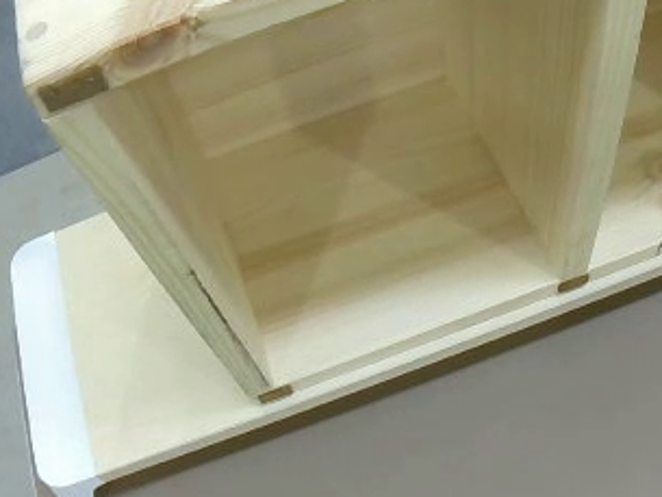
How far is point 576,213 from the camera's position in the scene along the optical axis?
1.330 feet

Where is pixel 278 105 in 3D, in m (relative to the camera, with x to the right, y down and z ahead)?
(-0.035, -0.097, 0.524)

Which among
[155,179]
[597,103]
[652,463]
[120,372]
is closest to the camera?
[155,179]

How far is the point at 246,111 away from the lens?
1.708ft

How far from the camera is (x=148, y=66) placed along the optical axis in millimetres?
242

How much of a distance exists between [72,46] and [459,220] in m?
0.302

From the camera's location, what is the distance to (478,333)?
1.516ft

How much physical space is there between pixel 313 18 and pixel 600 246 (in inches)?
8.88

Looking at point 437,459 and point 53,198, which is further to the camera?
point 53,198

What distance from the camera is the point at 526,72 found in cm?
40.4

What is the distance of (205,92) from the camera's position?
49.9cm

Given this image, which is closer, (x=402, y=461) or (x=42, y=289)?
(x=402, y=461)

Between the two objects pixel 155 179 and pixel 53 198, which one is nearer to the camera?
pixel 155 179

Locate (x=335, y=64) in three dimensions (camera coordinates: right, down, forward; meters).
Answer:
(0.003, -0.122, 0.511)

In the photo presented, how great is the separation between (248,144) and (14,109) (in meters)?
1.169

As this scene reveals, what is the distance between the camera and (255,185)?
526 mm

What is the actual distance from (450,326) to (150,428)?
0.193 meters

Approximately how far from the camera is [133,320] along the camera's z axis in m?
0.511

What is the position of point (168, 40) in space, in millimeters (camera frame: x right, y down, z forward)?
(-51, -67, 240)

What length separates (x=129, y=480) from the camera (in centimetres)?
50.7

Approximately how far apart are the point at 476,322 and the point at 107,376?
237 millimetres

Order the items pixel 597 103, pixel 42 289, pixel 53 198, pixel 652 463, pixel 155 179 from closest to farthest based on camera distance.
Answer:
pixel 155 179 < pixel 597 103 < pixel 652 463 < pixel 42 289 < pixel 53 198
